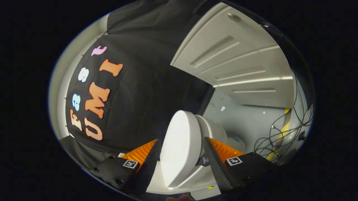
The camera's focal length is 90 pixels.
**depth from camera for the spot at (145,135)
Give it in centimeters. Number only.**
99.8

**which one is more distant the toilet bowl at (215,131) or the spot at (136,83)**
spot at (136,83)

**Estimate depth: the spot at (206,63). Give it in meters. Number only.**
0.304

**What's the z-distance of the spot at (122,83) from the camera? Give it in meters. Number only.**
0.827

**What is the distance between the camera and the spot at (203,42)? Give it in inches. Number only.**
7.8

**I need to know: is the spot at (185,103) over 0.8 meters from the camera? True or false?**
True

